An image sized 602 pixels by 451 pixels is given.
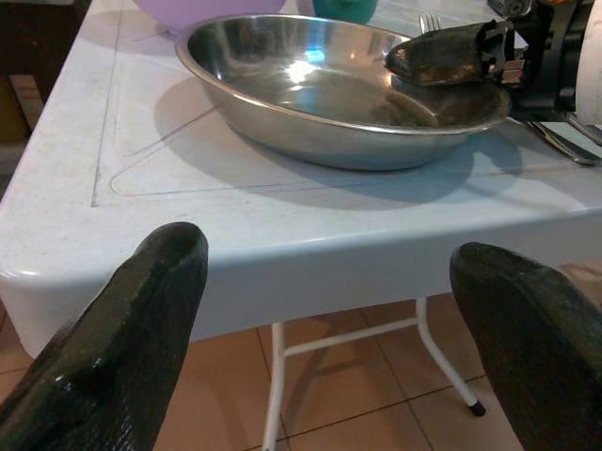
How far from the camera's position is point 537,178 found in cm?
18.9

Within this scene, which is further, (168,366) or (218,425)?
(218,425)

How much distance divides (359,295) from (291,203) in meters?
0.047

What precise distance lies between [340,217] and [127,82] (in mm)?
156

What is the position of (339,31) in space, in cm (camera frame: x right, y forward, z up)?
(2.3, 25.8, 12.9)

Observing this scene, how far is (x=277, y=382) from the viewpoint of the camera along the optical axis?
29.43 inches

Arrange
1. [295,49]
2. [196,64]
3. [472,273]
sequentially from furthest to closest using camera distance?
[295,49]
[196,64]
[472,273]

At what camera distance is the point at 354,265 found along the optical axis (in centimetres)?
14.7

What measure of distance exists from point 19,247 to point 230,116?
9.8cm

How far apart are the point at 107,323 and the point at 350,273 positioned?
4.00 inches

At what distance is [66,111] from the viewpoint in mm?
186

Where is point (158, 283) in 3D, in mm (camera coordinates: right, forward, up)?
(-27, 70, -11)

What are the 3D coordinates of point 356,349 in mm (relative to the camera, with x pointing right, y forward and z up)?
(126, 931, -308)

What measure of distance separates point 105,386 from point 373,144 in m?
0.129

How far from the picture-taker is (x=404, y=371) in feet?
2.962

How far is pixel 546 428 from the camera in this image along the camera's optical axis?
64 mm

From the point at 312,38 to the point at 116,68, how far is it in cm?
12.6

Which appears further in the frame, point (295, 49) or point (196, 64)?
point (295, 49)

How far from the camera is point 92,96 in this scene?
0.201 metres

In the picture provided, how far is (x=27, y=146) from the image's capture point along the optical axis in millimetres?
160

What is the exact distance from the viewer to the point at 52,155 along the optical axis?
0.513ft

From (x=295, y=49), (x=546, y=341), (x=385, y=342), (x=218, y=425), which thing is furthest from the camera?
(x=385, y=342)

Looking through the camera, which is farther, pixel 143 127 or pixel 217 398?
pixel 217 398
